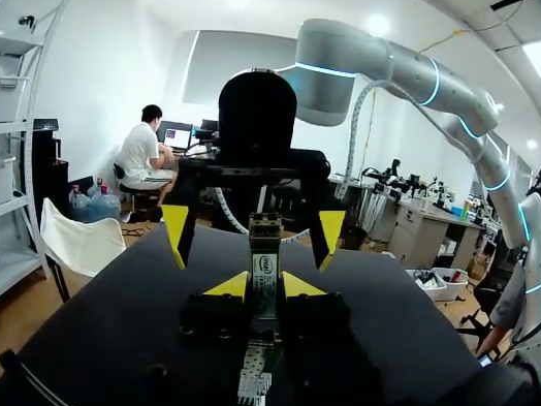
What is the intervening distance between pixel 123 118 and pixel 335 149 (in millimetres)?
2737

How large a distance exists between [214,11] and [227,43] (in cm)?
59.9

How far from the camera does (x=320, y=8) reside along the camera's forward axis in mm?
1560

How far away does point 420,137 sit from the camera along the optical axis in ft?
8.252

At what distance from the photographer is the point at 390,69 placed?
0.241 metres

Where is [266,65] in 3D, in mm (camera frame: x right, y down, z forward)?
(-37, -1842, 2506)

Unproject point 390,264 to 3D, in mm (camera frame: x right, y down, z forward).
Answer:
(338, 178, 528)

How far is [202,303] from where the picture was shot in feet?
0.272

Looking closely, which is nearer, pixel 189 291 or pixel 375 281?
pixel 189 291

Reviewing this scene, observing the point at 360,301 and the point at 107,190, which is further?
the point at 107,190

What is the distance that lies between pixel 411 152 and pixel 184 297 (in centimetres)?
325.6

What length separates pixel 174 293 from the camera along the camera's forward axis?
307 millimetres

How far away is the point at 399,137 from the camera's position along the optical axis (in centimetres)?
258.0

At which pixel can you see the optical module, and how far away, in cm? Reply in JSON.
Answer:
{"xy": [263, 272], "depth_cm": 10.7}

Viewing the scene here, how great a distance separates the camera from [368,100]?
2.522 metres

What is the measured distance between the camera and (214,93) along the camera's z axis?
264.2cm

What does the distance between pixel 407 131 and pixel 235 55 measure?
104.41 inches

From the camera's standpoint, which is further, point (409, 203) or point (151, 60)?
point (151, 60)
